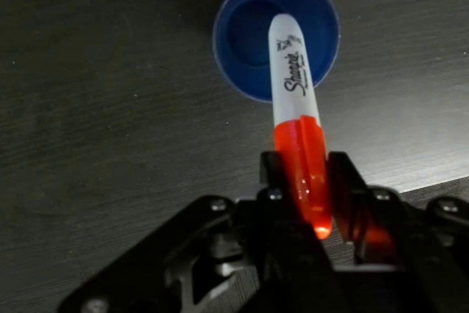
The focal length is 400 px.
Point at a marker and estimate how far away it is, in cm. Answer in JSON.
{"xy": [300, 140], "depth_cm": 16.6}
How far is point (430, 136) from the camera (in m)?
0.350
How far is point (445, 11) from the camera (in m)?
0.318
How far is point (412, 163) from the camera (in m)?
0.357
